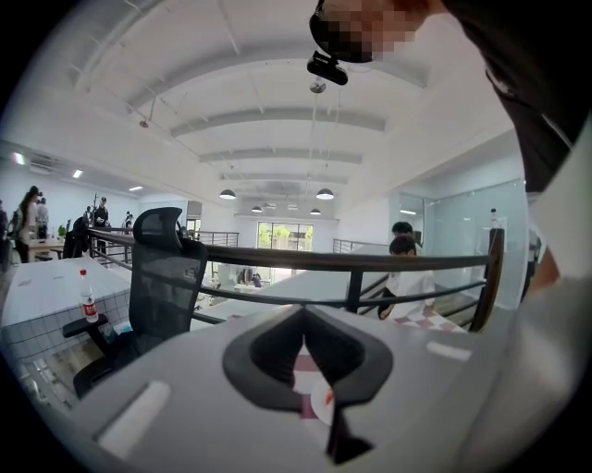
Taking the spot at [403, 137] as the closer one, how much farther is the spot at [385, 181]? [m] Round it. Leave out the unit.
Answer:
0.9
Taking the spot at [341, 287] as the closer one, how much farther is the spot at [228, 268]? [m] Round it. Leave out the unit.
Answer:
5.3
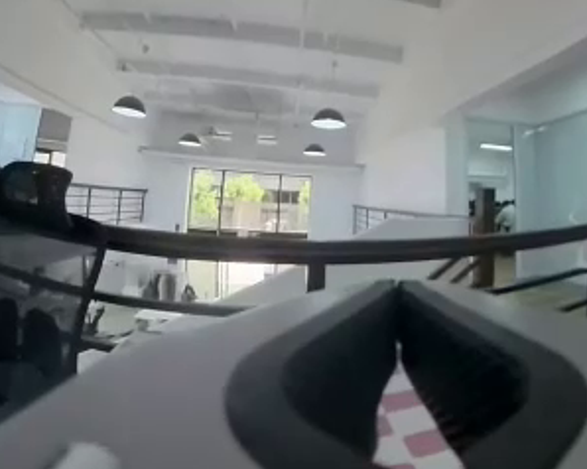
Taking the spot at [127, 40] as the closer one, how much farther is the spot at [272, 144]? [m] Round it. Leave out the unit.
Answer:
1.9
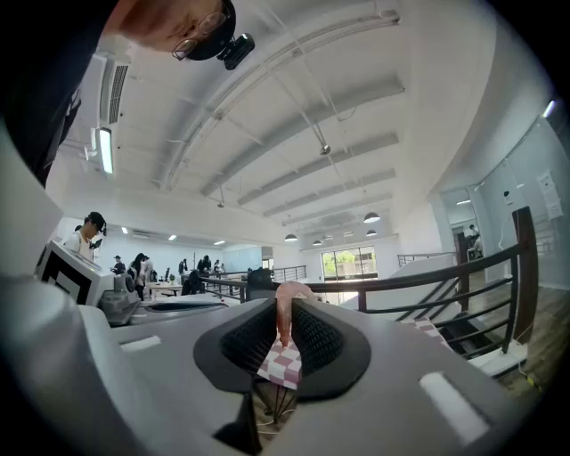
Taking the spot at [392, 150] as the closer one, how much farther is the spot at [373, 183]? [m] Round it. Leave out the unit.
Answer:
1.1
